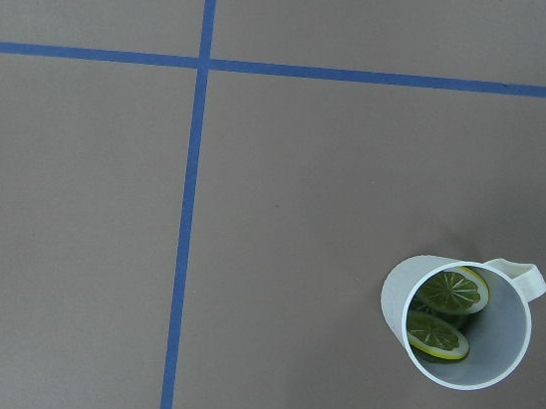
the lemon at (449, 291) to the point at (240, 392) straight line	19 cm
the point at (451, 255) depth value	39 cm
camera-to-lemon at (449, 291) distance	36 cm
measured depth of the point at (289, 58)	41 cm
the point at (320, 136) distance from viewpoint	40 cm
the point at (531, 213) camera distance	39 cm
